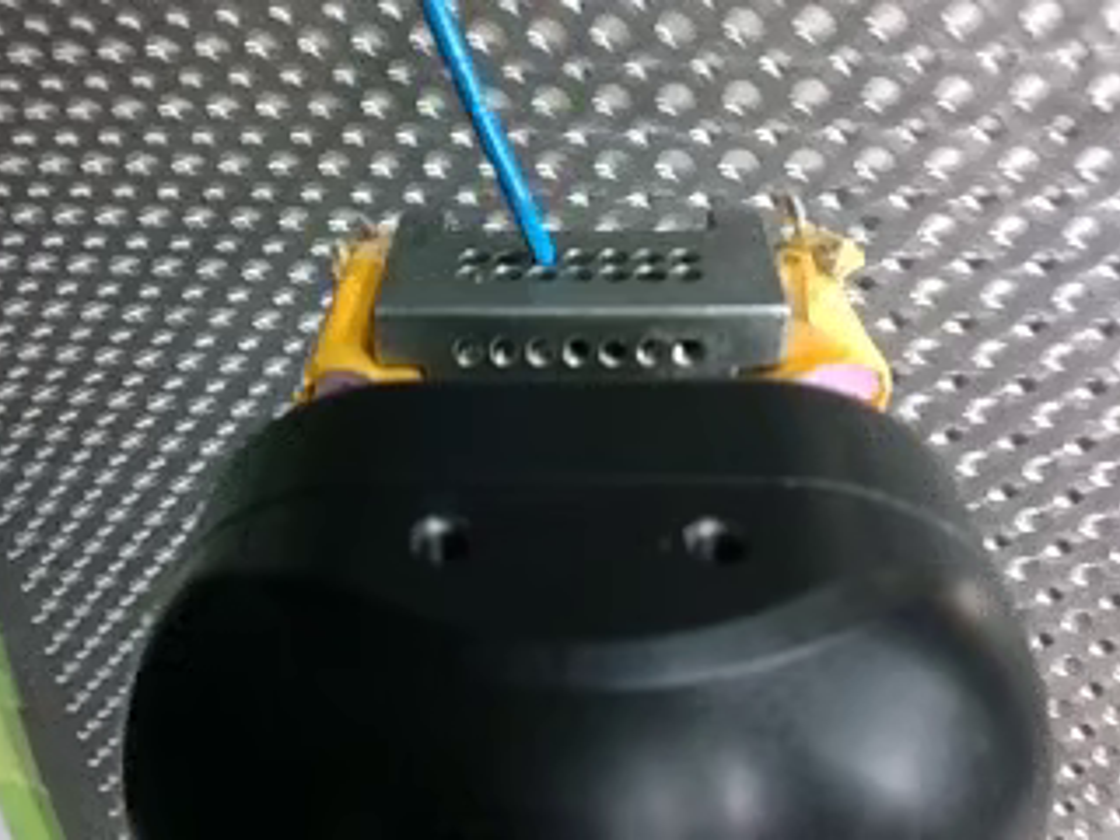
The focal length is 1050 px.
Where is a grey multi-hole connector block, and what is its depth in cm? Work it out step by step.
Location: (659, 302)
Endpoints: (379, 292), (785, 292)
Size in pixels = 785 - 379 = 406 px
Actual size ≈ 4.8 cm
Distance from the camera = focal length · actual size / size in pixels = 1050 · 4.8 / 406 = 12.4 cm
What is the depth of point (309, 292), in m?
0.397
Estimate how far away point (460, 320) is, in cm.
12.1
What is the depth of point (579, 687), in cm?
6.8
